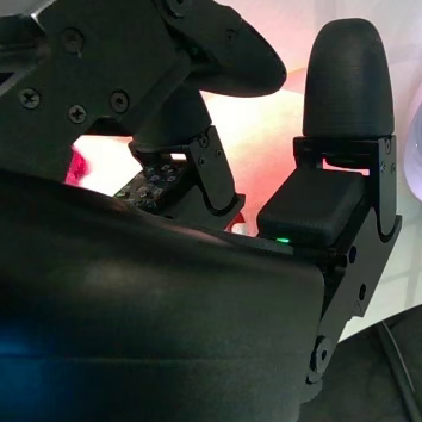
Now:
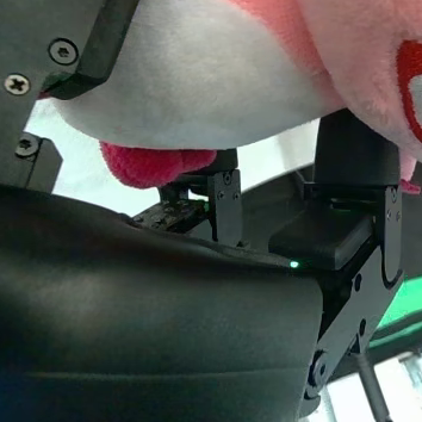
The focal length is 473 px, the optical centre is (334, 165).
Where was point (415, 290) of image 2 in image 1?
out of view
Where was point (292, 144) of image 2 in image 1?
[412, 288]
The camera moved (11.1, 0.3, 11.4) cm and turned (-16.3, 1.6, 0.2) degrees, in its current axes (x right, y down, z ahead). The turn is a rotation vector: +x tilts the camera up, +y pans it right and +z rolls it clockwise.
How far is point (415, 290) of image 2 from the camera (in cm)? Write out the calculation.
Match in image 1: out of view, so can't triangulate
Depth by eye ≈ 73.8 cm
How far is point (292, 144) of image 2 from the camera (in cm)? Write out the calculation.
Match in image 1: (412, 288)
Lens distortion: small
Corrected for the turn = (412, 288) rotated by (16.3, -1.6, -0.2) degrees = (396, 150)
Disparity in x = 396 - 292 = 104 px
Pixels from centre = 396 - 334 = 62 px
Depth = (focal length * move right - pixels from centre * move ahead) / disparity = (473 * 11.1 - 62 * 11.4) / 104 = (5250.3 - 706.8) / 104 = 4543.5 / 104 = 43.7 cm
